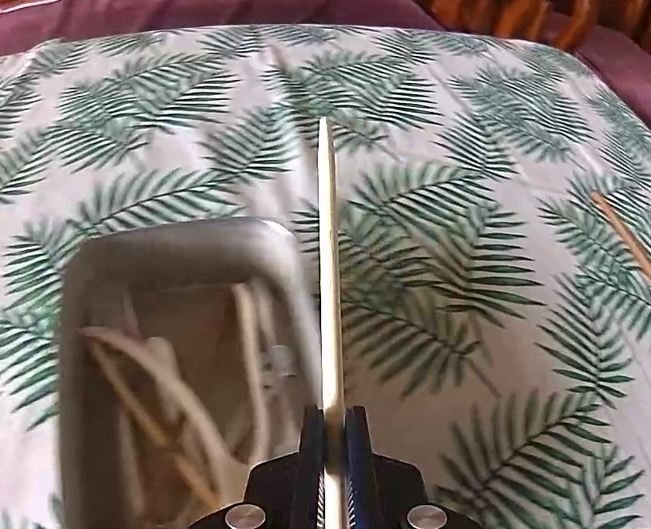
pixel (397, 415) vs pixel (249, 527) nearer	pixel (249, 527)
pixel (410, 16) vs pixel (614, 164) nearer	pixel (614, 164)
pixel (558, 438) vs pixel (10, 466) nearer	pixel (10, 466)
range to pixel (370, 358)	10.9 in
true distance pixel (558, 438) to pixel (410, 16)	36.0 in
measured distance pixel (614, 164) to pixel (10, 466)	23.3 in
